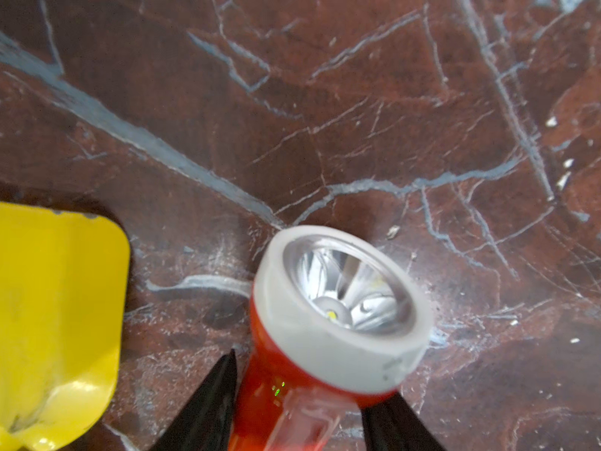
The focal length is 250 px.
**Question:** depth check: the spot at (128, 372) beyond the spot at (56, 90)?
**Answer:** yes

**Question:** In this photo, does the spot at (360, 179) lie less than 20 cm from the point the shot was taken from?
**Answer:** yes

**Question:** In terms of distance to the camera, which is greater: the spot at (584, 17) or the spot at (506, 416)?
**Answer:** spot at (506, 416)

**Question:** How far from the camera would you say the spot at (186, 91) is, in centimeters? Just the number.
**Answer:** 7.7

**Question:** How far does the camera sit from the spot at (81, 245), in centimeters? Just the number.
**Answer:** 8.6

